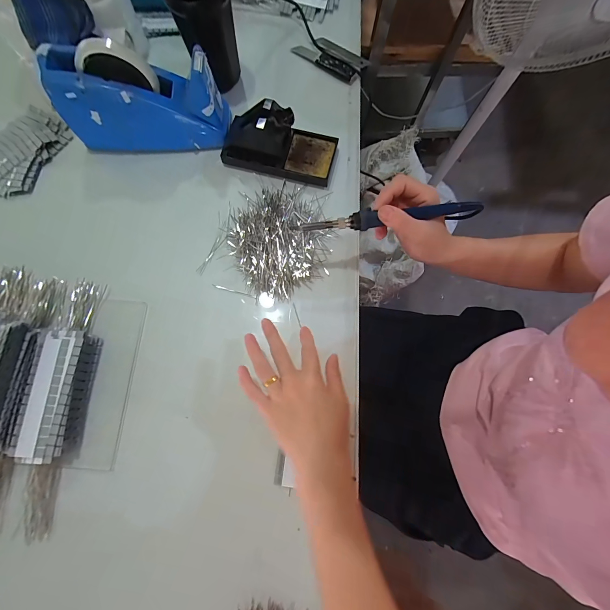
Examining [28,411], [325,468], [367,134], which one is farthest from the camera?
[367,134]

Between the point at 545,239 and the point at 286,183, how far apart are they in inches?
14.30

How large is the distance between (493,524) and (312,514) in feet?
0.931

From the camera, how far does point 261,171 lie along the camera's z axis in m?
0.433

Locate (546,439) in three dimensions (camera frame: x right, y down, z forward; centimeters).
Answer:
(20.8, 11.6, 25.3)

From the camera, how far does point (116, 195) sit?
43.4 centimetres

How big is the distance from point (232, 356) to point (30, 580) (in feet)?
1.040

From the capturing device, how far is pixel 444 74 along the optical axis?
3.382ft

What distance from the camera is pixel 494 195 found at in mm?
1444

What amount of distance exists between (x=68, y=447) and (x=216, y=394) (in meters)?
0.171

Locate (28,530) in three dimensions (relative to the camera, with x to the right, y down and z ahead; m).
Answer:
(-0.301, 0.245, 0.320)

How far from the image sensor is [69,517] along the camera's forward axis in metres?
0.334

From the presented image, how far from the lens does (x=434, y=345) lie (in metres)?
0.583

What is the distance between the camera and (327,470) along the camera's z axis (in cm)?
25.8

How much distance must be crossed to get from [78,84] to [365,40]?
0.921 meters

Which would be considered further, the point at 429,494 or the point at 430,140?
the point at 430,140

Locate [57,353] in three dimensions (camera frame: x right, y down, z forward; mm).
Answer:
(-288, 57, 342)

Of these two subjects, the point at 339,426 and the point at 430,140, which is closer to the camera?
the point at 339,426

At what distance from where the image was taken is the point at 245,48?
0.477 meters

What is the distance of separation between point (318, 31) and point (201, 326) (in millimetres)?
525

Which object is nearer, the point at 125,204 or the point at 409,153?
the point at 125,204

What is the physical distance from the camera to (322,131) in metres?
0.446

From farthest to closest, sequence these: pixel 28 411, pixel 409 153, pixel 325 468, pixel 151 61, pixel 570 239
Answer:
pixel 409 153, pixel 151 61, pixel 570 239, pixel 28 411, pixel 325 468
